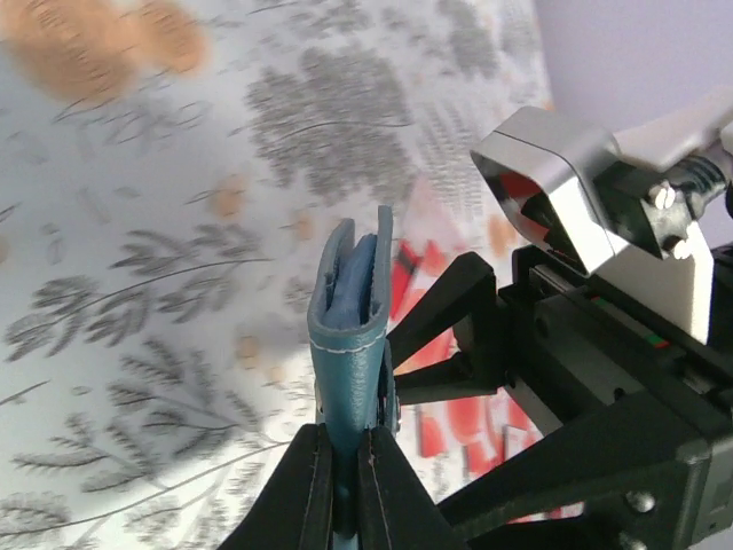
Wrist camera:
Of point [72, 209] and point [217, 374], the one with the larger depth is point [217, 374].
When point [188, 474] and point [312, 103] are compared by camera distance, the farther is point [312, 103].
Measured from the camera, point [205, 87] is 0.201 meters away.
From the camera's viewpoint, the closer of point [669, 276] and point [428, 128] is point [669, 276].
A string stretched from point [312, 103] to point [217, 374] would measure 0.148 meters.
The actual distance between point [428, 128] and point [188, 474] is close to 0.282 meters.
